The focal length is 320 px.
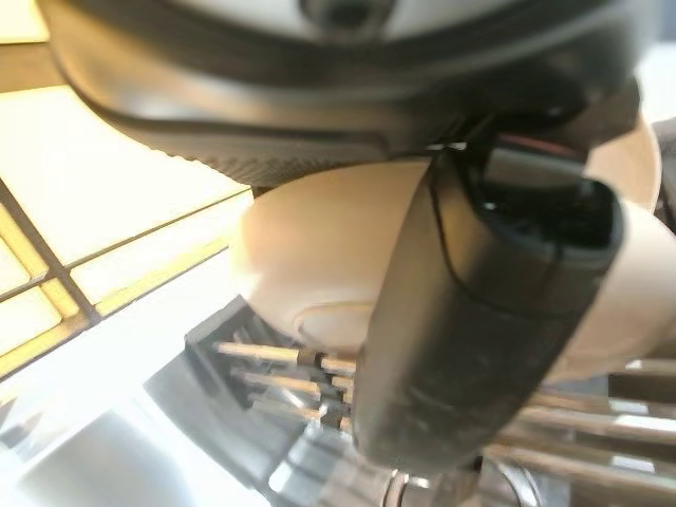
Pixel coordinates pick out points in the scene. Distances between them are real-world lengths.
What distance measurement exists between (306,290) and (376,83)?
5.7 cm

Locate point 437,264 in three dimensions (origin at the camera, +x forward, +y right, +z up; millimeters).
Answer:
(54, 14, 1)

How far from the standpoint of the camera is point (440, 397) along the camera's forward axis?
0.223ft

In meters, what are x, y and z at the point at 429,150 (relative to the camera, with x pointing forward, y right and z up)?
(0.066, 0.016, 0.024)

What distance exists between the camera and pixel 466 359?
0.060 meters

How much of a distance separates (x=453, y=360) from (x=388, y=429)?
0.033 meters

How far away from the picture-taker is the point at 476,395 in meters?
0.065

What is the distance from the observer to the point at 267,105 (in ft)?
0.170

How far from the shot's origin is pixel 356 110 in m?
0.052

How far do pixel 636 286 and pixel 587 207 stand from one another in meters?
0.045

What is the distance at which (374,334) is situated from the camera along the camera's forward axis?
3.01 inches

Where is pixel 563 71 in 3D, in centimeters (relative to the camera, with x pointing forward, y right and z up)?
(4.5, 2.9, 2.8)

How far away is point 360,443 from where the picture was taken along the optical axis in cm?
9.1

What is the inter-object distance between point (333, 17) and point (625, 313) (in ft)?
0.309

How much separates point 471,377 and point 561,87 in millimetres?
50

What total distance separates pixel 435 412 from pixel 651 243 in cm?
6.9

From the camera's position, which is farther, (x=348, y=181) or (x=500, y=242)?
(x=348, y=181)

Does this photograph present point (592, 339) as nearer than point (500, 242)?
No

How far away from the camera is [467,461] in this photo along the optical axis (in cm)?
8.1

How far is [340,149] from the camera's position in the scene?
0.207 feet

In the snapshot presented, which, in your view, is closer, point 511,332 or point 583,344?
point 511,332
